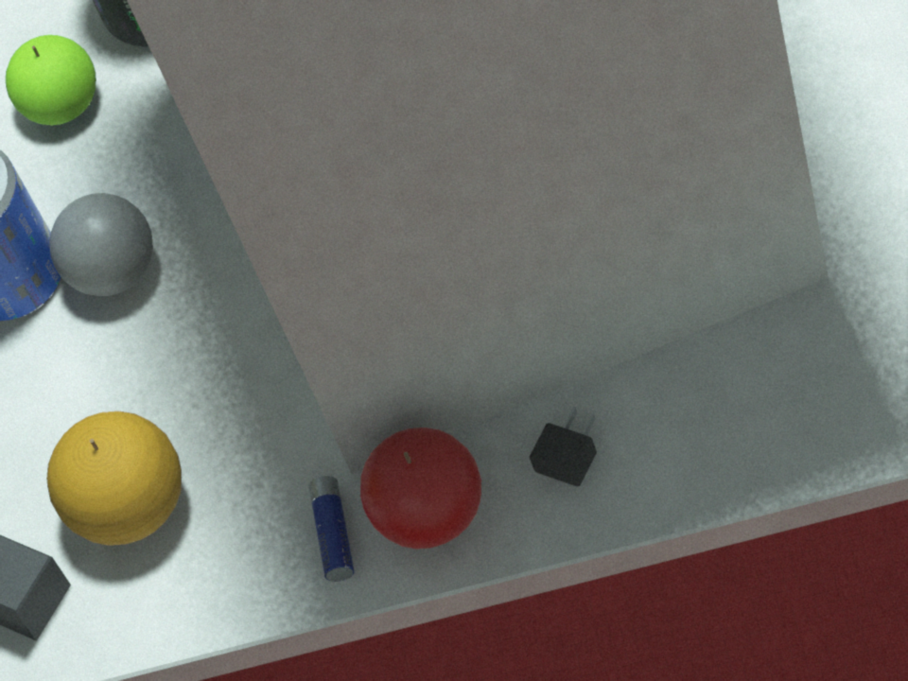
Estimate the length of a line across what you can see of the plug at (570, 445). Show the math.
Physical span: about 3.5 cm
Edges: (542, 431), (593, 457)
Span in the image = sqrt((593 - 542)^2 + (457 - 431)^2) = 57 px
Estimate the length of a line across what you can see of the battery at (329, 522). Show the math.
Physical span: about 6.7 cm
Edges: (321, 477), (340, 580)
Span in the image = sqrt((340 - 321)^2 + (580 - 477)^2) = 105 px
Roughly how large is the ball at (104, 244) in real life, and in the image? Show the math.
Physical span: about 6.6 cm
Edges: (49, 244), (152, 244)
Span in the image = 152 - 49 = 103 px
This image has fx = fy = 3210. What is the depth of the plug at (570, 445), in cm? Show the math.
Depth = focal length * physical span / span in the image = 3210 * 3.5 / 57 = 197.1 cm
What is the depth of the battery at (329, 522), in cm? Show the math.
Depth = focal length * physical span / span in the image = 3210 * 6.7 / 105 = 204.8 cm
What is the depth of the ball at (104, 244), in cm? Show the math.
Depth = focal length * physical span / span in the image = 3210 * 6.6 / 103 = 205.7 cm
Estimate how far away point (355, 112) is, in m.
1.70
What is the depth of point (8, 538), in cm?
196.8
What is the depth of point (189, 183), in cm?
212.8
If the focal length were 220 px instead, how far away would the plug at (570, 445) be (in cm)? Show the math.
Depth = focal length * physical span / span in the image = 220 * 3.5 / 57 = 13.5 cm
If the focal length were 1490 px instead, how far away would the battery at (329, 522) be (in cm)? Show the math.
Depth = focal length * physical span / span in the image = 1490 * 6.7 / 105 = 95.1 cm
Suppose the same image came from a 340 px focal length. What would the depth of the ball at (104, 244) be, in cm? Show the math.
Depth = focal length * physical span / span in the image = 340 * 6.6 / 103 = 21.8 cm
